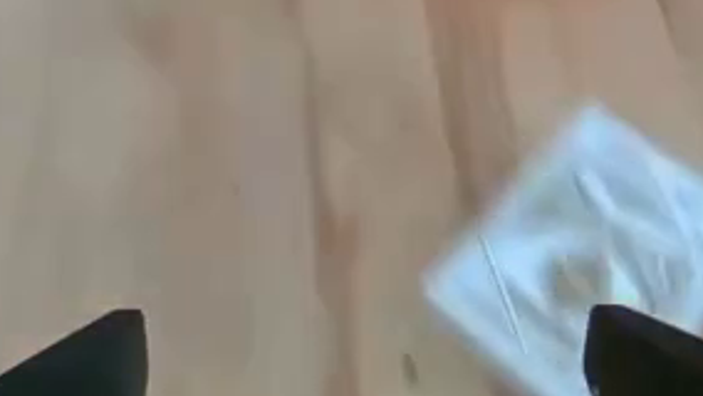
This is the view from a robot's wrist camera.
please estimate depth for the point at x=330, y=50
29.2 centimeters

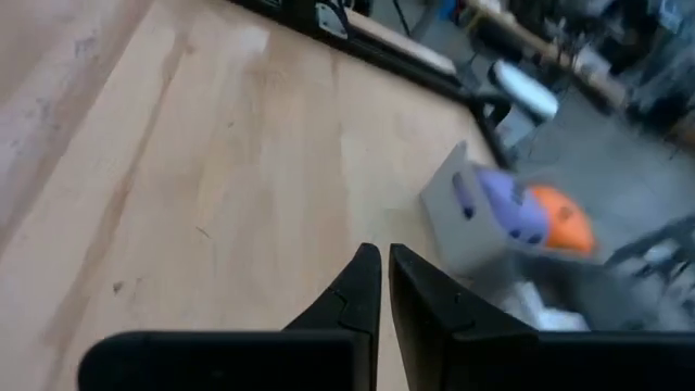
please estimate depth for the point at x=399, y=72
61.0 centimeters

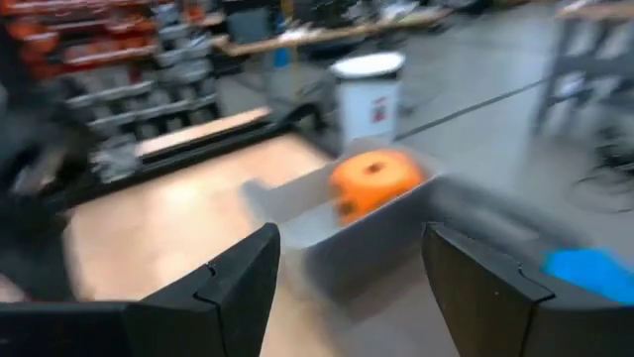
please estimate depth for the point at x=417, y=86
337.0 centimeters

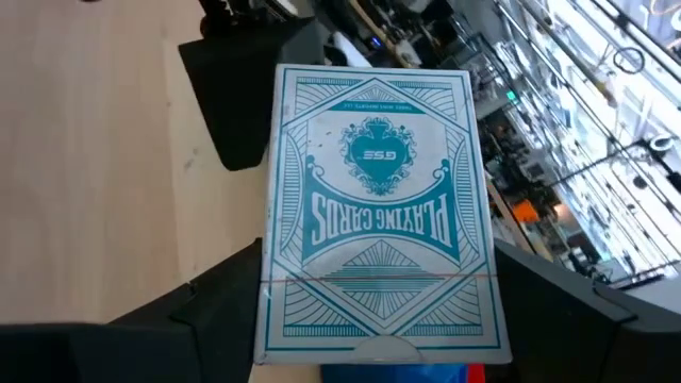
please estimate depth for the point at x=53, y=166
20.7 centimeters

